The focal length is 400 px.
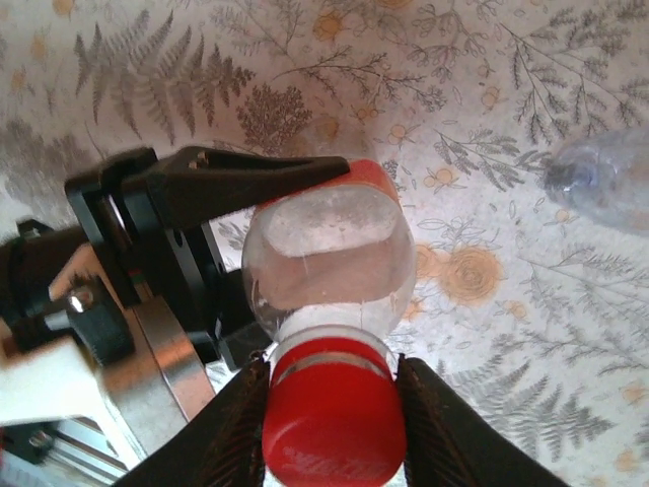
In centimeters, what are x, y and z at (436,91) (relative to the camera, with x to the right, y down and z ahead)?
(7.9, -11.2, 28.3)

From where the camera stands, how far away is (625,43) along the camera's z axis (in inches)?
10.17

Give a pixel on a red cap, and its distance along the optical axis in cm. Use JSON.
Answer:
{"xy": [335, 421], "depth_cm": 7.5}

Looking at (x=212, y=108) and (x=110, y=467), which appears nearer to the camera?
(x=212, y=108)

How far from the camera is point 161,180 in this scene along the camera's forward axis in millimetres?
135

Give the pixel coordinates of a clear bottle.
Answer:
(332, 272)

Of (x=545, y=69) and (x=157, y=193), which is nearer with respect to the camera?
(x=157, y=193)

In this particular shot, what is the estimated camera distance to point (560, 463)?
0.32 m

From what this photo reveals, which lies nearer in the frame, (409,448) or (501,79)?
(409,448)

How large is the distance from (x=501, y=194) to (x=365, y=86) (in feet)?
0.42

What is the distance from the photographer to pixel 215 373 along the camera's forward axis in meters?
0.35

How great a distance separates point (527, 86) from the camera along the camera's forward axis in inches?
10.72

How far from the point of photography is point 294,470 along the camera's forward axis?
0.257 feet

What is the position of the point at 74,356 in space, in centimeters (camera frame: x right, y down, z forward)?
(-5.9, 2.6, 9.2)

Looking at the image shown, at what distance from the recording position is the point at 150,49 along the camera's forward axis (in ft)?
1.03

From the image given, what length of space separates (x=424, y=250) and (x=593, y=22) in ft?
0.61

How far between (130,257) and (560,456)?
0.35 metres

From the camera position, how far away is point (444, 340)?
31.4 cm

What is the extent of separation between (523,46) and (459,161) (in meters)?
0.09
